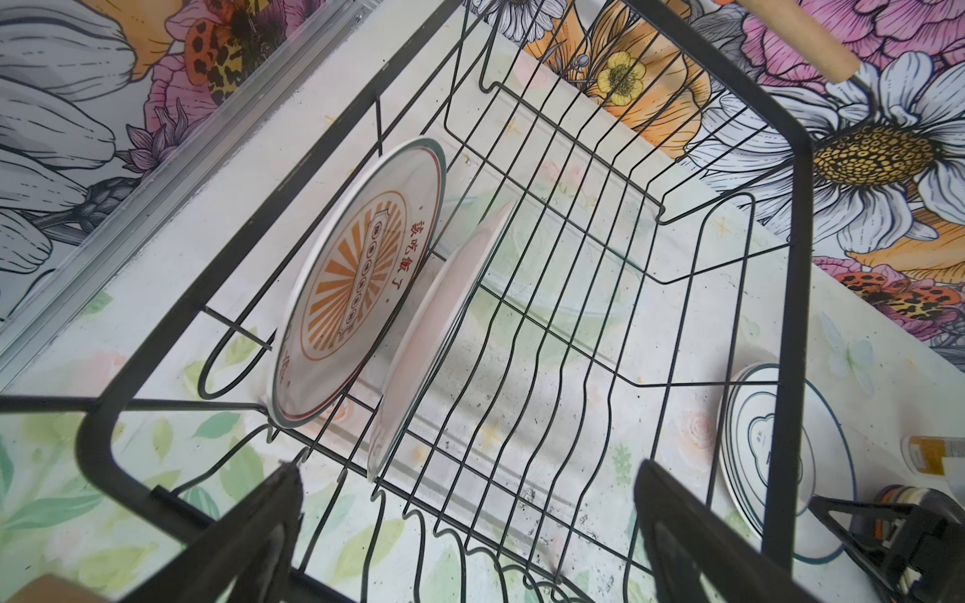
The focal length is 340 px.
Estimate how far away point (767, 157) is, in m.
0.437
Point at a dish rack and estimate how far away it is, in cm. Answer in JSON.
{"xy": [534, 522], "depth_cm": 29.0}
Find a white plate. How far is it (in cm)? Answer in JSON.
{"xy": [370, 247], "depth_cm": 21.2}
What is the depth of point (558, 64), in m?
0.452
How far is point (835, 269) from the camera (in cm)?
52.7
